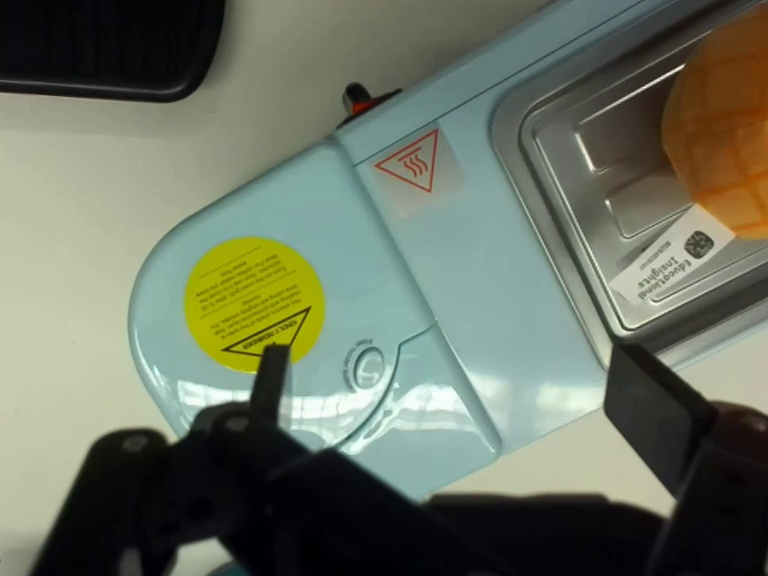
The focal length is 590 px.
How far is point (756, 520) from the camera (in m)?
0.083
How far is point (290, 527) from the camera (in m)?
0.095
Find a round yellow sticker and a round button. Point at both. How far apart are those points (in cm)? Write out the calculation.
Round yellow sticker: at (254, 290), depth ≈ 26.4 cm
Round button: at (367, 374), depth ≈ 27.1 cm
Difference across the image ≈ 6.5 cm
Depth difference = 27.1 − 26.4 = 0.7 cm
Total distance = √(difference across the image² + depth difference²) = √(6.5² + 0.7²) = 6.5 cm
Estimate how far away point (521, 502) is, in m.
0.097
